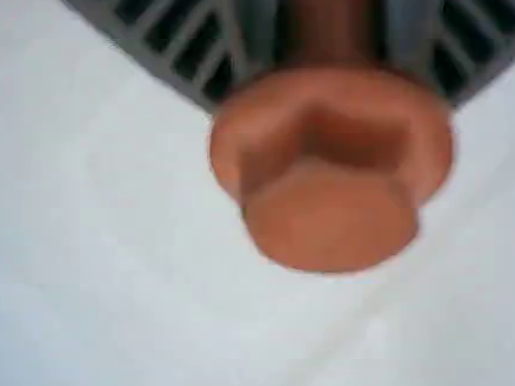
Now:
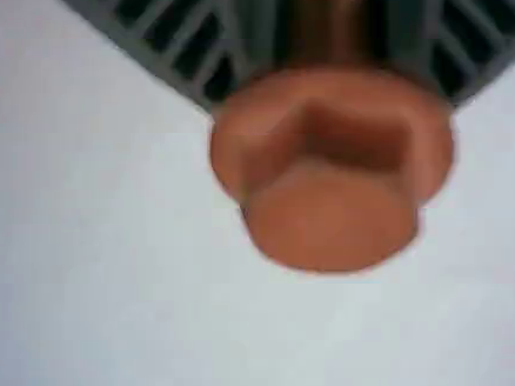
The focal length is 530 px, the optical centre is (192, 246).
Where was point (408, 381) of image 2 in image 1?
out of view
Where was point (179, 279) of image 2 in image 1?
[355, 291]
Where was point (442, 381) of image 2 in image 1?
out of view
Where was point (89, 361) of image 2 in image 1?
[229, 344]
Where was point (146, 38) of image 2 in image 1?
on the gripper
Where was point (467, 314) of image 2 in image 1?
out of view
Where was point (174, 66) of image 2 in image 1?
on the gripper
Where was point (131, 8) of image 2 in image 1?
on the gripper
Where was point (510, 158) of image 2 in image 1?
out of view
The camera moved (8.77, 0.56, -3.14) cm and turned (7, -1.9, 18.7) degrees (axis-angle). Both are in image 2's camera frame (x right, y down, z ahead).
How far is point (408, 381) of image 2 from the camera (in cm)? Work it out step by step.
Match in image 1: out of view, so can't triangulate
Estimated depth ≈ 26.0 cm
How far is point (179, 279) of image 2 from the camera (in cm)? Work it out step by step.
Match in image 1: (355, 291)
Lens distortion: small
With the camera's turn undone = (355, 291) rotated by (-7, 1.9, -18.7) degrees = (393, 298)
Parallax in x = 393 − 179 = 214 px
Pixels from centre = 393 − 192 = 201 px
Depth = (focal length × move right − pixels from centre × move ahead) ÷ parallax = (530 × 8.77 − 201 × (-3.14)) ÷ 214 = (4648.1 − (-631.14)) ÷ 214 = 5279.24 ÷ 214 = 24.7 cm
